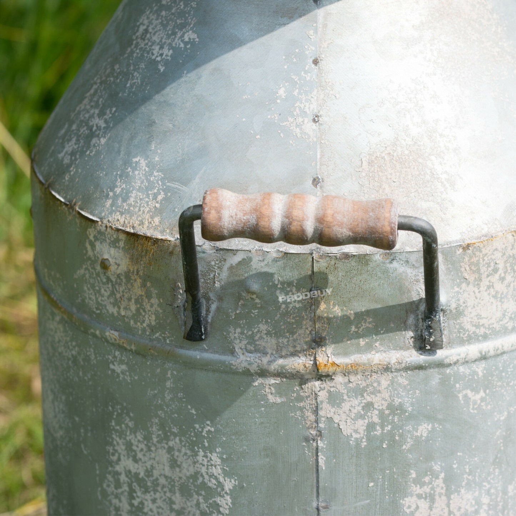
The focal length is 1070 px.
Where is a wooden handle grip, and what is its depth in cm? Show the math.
Pixel: (300, 219)
Opposite edges: (202, 214), (397, 224)
Apparent span = √((397 − 202)² + (224 − 214)²) = 195 px
True span ≈ 9.1 cm
Depth = focal length × true span ÷ apparent span = 1070 × 9.1 ÷ 195 = 49.9 cm
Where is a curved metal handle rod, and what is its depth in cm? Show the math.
Pixel: (404, 225)
Opposite edges: (183, 268), (437, 280)
Apparent span = √((437 − 183)² + (280 − 268)²) = 254 px
True span ≈ 12.6 cm
Depth = focal length × true span ÷ apparent span = 1070 × 12.6 ÷ 254 = 53.1 cm
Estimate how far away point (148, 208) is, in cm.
57.0
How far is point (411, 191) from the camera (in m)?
0.548
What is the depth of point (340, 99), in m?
0.559
